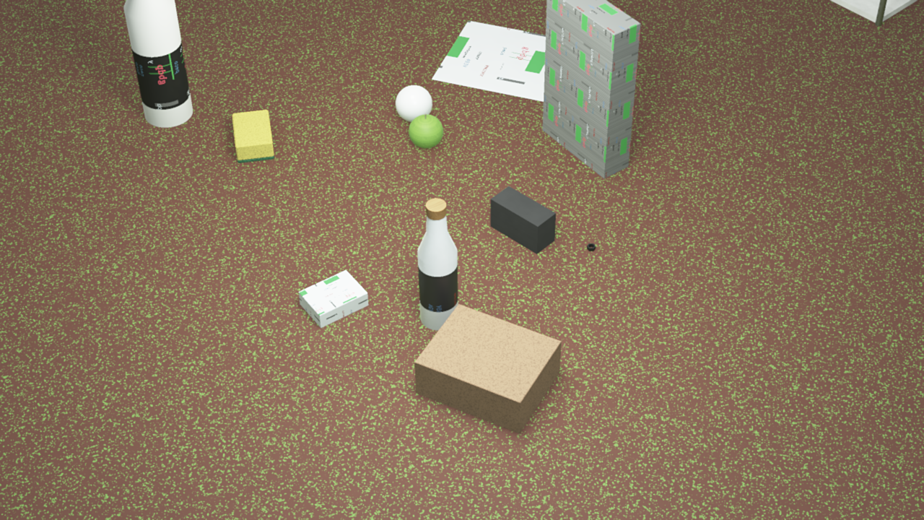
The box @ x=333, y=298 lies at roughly 2.3 meters from the camera.
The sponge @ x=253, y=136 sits 2.6 meters from the camera.
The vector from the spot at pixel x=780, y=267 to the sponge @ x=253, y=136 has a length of 0.9 meters.
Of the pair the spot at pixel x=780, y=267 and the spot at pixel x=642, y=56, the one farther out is the spot at pixel x=642, y=56.
